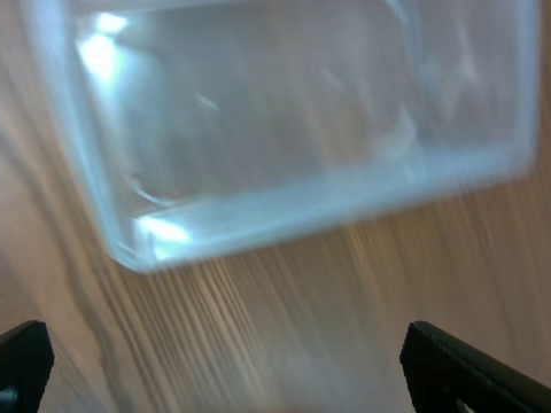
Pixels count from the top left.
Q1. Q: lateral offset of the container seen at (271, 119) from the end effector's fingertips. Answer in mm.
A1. 36 mm right

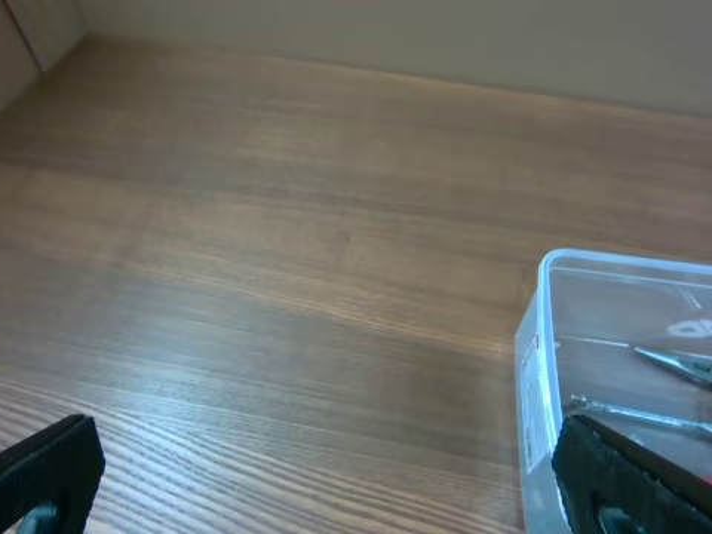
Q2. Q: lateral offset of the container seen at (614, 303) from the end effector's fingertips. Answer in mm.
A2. 214 mm right

